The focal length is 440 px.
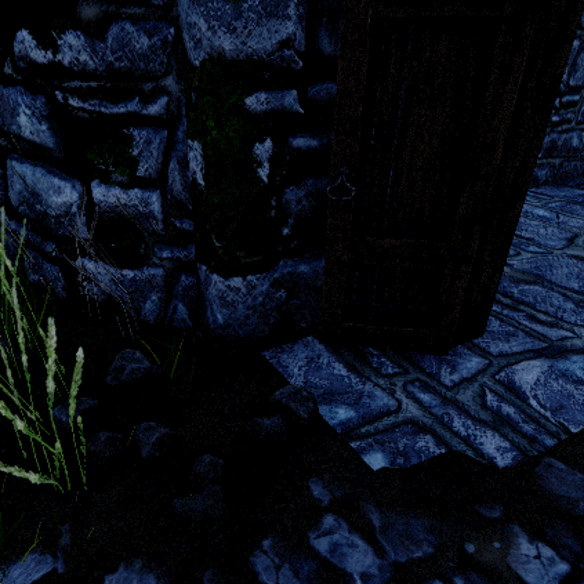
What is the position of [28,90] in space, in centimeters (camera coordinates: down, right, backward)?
(-125, -166, -279)

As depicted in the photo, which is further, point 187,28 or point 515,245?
point 515,245

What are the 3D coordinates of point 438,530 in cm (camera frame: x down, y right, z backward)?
(97, 59, -174)

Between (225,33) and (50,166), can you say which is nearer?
(225,33)

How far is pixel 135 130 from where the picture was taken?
269 centimetres

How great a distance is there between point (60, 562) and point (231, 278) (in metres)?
1.57

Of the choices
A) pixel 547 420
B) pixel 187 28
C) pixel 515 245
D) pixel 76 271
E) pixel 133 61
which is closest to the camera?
pixel 187 28

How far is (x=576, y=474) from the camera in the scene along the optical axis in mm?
2034

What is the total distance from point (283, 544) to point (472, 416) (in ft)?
4.13

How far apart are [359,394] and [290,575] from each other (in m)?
1.11

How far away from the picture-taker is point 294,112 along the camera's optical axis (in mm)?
2298

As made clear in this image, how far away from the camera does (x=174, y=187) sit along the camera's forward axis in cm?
274

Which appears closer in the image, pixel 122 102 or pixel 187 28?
pixel 187 28

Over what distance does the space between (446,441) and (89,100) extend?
278cm

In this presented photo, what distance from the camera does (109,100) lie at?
105 inches

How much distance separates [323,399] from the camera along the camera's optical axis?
7.99 feet

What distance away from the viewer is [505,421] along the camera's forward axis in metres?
2.33

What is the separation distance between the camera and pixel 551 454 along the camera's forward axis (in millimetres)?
2140

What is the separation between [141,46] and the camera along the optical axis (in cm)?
253

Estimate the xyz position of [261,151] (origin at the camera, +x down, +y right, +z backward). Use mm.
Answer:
(-695, -160, -2281)

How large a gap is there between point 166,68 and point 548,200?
5299 mm

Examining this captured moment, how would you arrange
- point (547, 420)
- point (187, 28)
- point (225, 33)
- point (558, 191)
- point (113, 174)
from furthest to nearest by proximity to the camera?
point (558, 191)
point (113, 174)
point (547, 420)
point (187, 28)
point (225, 33)

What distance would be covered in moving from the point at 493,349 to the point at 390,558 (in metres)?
1.72
